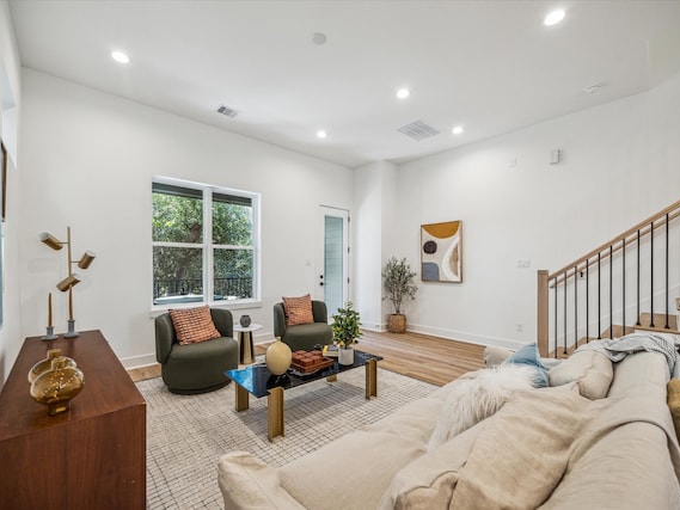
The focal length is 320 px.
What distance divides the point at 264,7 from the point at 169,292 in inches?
131

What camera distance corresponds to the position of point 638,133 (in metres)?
3.84

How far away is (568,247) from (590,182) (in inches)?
33.3

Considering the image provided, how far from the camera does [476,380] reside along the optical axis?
1.22 meters

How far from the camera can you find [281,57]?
2.98m

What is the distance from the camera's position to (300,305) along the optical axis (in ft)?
13.6

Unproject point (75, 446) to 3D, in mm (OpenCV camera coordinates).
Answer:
(-966, 698, 1118)

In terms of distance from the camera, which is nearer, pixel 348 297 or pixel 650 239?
pixel 650 239

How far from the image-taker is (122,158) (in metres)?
3.61

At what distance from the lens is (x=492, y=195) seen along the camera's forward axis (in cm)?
499

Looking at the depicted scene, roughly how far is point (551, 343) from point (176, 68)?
5518 millimetres

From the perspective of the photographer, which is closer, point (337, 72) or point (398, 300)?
point (337, 72)

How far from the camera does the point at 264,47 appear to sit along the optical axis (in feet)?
9.28

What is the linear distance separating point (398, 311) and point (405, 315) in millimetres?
174

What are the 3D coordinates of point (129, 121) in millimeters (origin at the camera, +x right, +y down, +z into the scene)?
(-2500, -1587, 3665)

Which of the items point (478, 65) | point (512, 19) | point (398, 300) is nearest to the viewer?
point (512, 19)

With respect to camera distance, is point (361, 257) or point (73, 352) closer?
point (73, 352)

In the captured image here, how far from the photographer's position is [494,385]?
1188 millimetres

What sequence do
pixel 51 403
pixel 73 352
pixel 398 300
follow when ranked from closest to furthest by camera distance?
pixel 51 403
pixel 73 352
pixel 398 300

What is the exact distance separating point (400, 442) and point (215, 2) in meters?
3.08

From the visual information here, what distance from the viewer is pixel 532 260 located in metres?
4.60

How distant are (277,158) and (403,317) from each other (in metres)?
3.49

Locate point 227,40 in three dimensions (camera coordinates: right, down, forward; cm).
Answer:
(-98, -187, 273)
